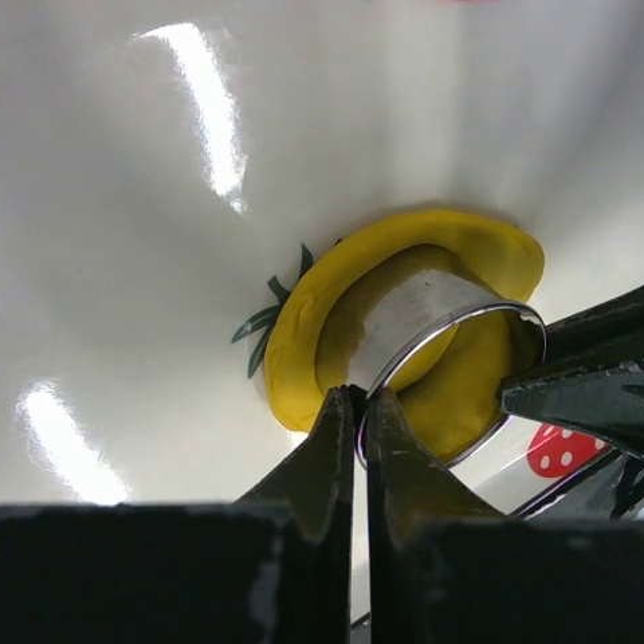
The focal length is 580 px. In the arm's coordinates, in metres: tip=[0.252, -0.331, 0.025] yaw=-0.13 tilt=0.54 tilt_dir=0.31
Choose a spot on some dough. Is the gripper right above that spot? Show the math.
Dough: at (321, 309)
Where the gripper would land: (337, 363)
Gap right in the picture ≈ -0.002 m
Gap up in the picture ≈ 0.015 m
Picture right, in the arm's axes = (cos(yaw), sin(yaw)) = (cos(-0.13), sin(-0.13)) = (0.992, -0.130)
Picture up, in the arm's axes = (-sin(yaw), cos(yaw)) = (0.130, 0.992)
Move = gap right × picture right + gap up × picture up = -0.002 × (0.992, -0.130) + 0.015 × (0.130, 0.992) = (0.000, 0.015) m
New position = tip + move = (0.252, -0.331) + (0.000, 0.015) = (0.252, -0.316) m
Length of the move = √(0.000² + 0.015²) = 0.015 m
Lined up (within 0.02 m)? 0.015 < 0.02, so yes
